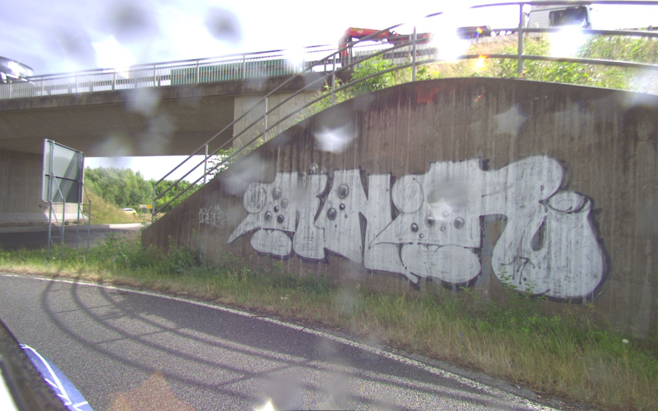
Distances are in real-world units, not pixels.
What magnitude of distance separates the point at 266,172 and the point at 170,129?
10837 mm

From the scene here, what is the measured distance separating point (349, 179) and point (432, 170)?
165 centimetres

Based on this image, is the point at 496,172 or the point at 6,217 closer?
the point at 496,172

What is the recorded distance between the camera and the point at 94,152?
24.4 metres

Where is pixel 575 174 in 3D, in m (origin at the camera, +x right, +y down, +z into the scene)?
(3.29, -0.39, 4.47)

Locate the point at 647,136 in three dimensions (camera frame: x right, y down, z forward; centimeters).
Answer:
(379, -77, 401)

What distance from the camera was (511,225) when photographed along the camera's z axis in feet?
16.1

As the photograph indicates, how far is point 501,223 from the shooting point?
5.00 meters

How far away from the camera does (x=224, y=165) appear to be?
9.67 meters

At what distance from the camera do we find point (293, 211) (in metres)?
7.46

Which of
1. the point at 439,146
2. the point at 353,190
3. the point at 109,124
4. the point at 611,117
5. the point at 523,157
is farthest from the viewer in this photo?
the point at 109,124

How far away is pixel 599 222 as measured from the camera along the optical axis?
4278 mm

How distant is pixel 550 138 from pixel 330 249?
13.4ft

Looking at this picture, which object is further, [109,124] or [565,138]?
[109,124]

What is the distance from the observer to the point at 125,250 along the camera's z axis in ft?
31.4

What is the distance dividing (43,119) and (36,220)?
12.3m

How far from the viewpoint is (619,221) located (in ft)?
13.6

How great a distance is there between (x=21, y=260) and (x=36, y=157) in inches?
842

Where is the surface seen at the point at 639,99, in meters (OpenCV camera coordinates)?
(3.78, -1.22, 4.10)

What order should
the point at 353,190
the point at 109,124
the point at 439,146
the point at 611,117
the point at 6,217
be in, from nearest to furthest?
the point at 611,117 < the point at 439,146 < the point at 353,190 < the point at 109,124 < the point at 6,217

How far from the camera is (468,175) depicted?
5.36 m

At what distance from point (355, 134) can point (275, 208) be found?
8.12 ft
